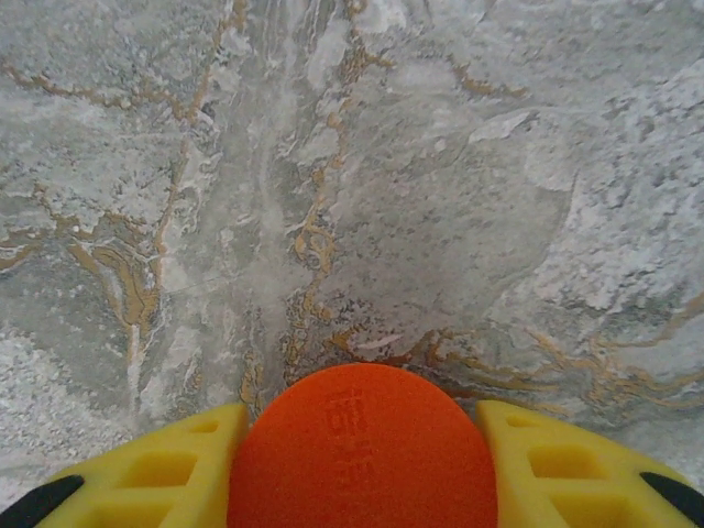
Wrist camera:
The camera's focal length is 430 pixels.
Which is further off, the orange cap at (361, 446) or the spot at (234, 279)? The spot at (234, 279).
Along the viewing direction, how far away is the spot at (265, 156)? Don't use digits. Eleven centimetres.
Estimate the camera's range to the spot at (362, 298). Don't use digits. Ten centimetres.
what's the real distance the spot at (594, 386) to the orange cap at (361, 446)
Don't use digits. Six centimetres.
